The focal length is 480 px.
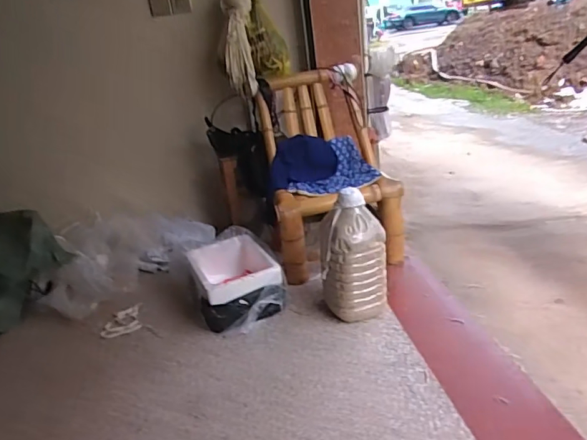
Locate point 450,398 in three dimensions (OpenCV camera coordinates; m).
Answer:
(0.377, 0.428, 1.149)

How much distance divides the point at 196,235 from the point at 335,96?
0.818m

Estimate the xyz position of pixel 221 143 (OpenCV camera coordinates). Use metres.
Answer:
(-0.287, -0.306, 1.902)

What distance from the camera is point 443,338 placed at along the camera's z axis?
4.414 ft

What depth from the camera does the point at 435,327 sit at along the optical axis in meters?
1.402

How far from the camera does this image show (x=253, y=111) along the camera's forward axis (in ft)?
6.222

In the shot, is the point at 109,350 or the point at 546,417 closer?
the point at 546,417

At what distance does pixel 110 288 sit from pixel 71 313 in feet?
0.495

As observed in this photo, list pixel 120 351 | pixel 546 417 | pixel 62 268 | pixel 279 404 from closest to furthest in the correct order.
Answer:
pixel 546 417, pixel 279 404, pixel 120 351, pixel 62 268

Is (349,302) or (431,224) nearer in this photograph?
(349,302)

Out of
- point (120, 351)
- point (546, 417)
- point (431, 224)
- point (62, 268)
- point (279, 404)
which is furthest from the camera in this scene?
point (431, 224)

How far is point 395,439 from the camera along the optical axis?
3.502ft

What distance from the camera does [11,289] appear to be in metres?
1.613

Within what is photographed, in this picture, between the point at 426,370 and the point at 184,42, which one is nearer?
the point at 426,370

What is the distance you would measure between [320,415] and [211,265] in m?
0.690

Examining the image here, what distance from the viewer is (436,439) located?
1050 millimetres

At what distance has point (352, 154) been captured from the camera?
189.7cm

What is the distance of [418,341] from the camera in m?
1.355

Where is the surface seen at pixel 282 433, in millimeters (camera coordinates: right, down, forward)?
(-26, 497, 1116)

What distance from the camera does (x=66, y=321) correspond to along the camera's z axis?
1603mm

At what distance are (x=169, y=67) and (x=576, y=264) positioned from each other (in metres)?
1.842

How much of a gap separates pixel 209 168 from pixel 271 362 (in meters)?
1.262

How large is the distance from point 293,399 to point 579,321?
3.063 feet
